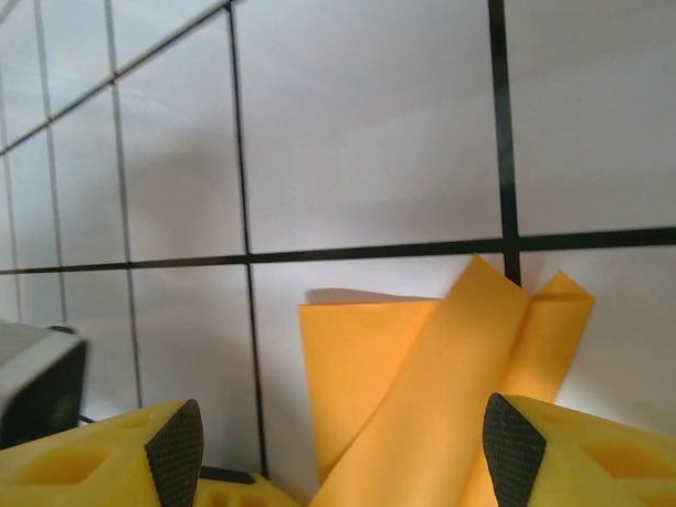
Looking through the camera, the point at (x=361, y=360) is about 13.8 centimetres away.
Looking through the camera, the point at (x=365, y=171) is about 13.4 centimetres away.
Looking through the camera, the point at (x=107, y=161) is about 24.1 centimetres away.
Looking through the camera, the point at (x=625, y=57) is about 9.1 centimetres away.
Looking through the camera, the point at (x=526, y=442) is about 7.4 centimetres away.
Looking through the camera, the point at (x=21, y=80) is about 32.0 centimetres away.
